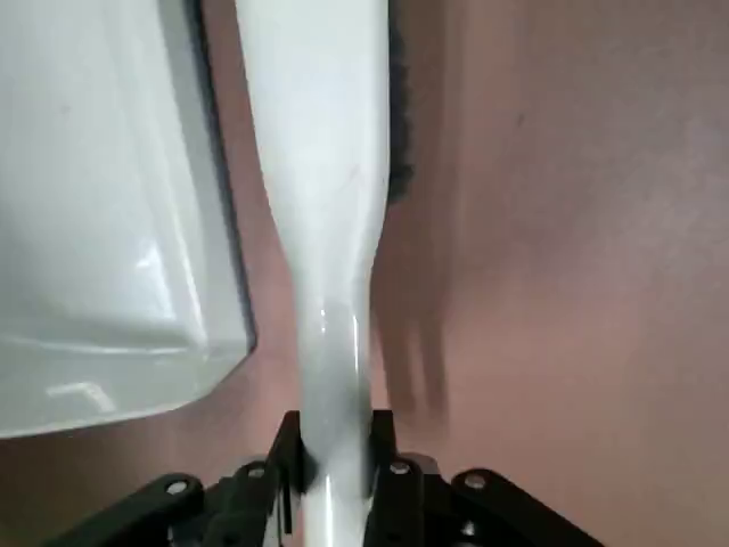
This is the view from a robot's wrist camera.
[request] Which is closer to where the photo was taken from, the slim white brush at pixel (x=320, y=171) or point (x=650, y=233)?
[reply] the slim white brush at pixel (x=320, y=171)
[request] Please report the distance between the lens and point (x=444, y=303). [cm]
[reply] around 19.6 cm
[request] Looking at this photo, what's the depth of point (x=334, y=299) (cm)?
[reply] around 12.0 cm
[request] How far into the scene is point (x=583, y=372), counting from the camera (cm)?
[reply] around 21.1 cm
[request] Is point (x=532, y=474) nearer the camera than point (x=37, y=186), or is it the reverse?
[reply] point (x=37, y=186)
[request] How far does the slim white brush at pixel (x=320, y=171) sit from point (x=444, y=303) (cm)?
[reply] around 10.3 cm
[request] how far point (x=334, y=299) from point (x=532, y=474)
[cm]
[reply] around 17.8 cm
